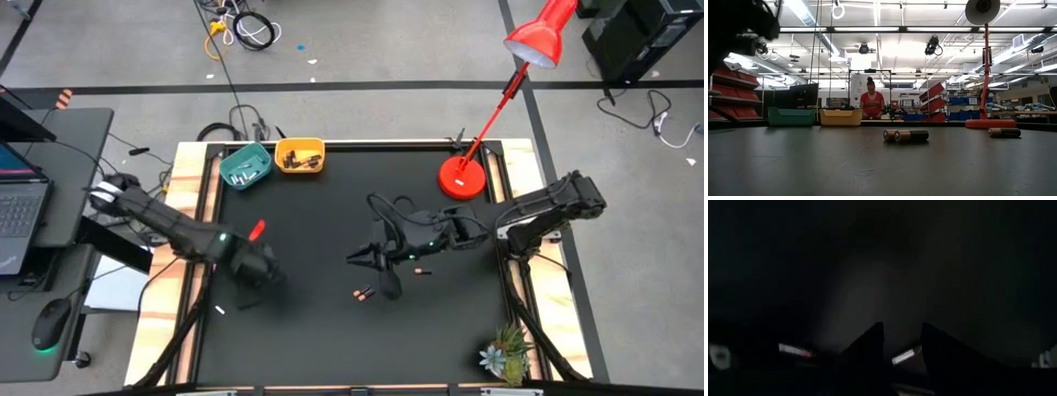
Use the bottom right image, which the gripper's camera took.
Input: left/right + up/down from the gripper's centerline to the whitish battery at x=905, y=355
Reply in plain English.
Output: Go 2 cm to the right and 9 cm down.
Input: The whitish battery at x=905, y=355: how far in front of the fingers, along the direction the hand points? Reply in plain English.
Output: 10 cm.
